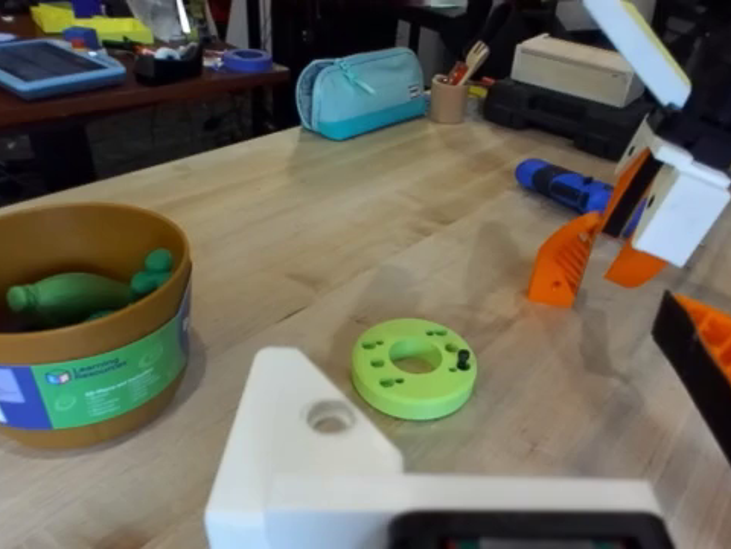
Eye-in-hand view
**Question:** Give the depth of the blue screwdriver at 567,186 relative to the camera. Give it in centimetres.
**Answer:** 62.2 cm

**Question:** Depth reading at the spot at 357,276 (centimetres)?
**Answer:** 50.1 cm

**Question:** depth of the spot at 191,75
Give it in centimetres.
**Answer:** 118.1 cm

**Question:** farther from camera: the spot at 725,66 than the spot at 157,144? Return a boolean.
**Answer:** false

